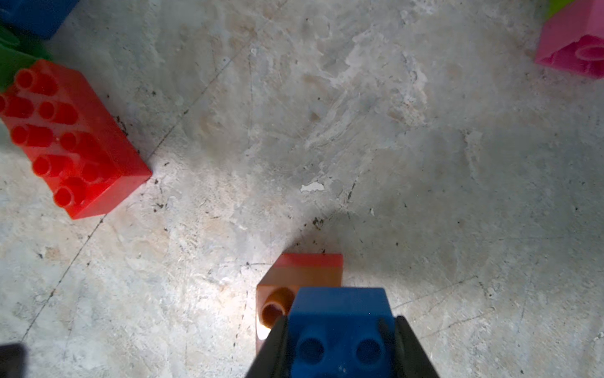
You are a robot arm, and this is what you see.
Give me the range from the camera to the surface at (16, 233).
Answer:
6.6 inches
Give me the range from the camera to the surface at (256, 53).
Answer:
5.7 inches
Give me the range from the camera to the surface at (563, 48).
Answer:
4.6 inches
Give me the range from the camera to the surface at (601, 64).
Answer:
4.5 inches
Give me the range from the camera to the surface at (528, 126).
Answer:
5.0 inches
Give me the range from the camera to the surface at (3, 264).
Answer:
6.7 inches
